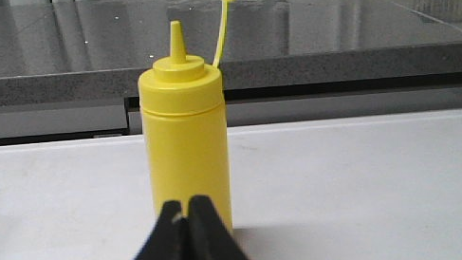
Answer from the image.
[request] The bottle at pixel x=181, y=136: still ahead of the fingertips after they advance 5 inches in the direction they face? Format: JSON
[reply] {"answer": true}
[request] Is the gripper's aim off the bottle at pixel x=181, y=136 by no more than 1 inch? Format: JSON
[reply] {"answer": false}
